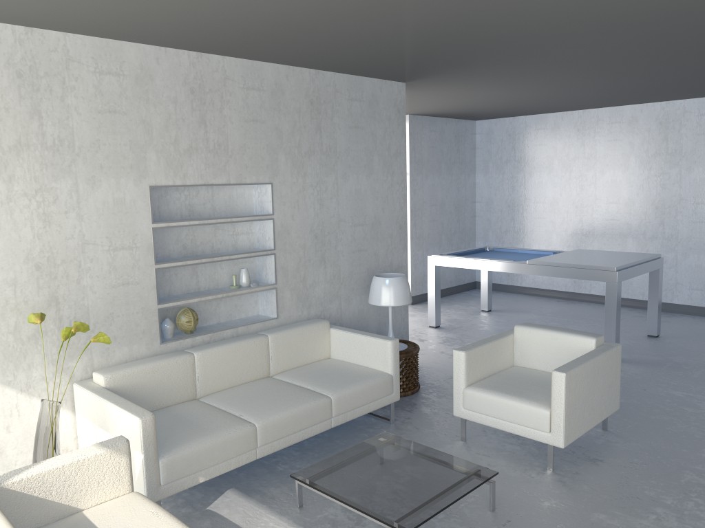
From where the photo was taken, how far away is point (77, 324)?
10.2ft

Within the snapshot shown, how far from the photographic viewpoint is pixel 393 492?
2.91m

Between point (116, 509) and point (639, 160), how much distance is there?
701 centimetres

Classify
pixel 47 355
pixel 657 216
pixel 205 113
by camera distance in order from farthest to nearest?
pixel 657 216 → pixel 205 113 → pixel 47 355

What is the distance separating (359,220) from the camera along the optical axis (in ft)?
16.4

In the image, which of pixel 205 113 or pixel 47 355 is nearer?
pixel 47 355

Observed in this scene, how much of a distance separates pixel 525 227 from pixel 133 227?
621 centimetres

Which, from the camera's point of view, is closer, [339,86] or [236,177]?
[236,177]

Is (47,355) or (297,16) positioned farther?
(47,355)

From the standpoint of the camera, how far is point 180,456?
3.01m

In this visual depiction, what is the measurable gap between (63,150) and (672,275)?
6740 millimetres

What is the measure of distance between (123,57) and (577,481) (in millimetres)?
3496

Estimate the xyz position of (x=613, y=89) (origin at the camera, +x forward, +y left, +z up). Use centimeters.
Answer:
(604, -258, 173)

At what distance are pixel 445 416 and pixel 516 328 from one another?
798 mm

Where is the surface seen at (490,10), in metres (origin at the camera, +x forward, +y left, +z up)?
(3.06, -0.69, 1.27)

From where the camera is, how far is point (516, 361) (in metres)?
4.22

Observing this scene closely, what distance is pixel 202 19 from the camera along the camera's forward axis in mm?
3087

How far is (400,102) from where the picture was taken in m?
5.25

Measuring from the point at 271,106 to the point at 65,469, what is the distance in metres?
2.73

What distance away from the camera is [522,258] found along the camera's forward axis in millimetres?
6655

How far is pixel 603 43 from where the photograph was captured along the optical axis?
3899 mm

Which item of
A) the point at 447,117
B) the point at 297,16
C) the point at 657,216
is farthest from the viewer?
the point at 447,117

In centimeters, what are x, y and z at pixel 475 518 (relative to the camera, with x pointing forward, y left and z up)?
(302, -61, -126)
